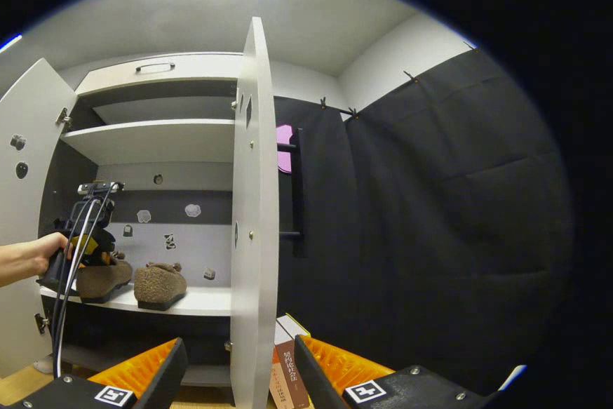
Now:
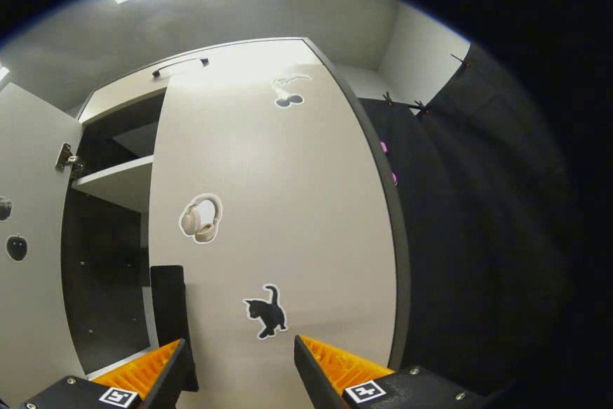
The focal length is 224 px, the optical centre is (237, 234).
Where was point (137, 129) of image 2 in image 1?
[111, 104]
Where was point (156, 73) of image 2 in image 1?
[138, 68]
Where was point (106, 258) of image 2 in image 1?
[70, 194]
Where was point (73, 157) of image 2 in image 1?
[67, 117]
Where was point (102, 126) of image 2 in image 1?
[89, 99]
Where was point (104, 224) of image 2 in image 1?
[73, 168]
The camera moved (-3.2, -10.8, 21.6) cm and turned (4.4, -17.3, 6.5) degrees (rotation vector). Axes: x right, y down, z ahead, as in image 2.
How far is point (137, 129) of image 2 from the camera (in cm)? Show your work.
Same point in image 1: (111, 104)
Lens distortion: too large to triangulate
Depth ~ 43.7 cm
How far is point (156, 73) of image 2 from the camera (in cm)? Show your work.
Same point in image 1: (138, 68)
Lens distortion: too large to triangulate
Depth ~ 31.4 cm
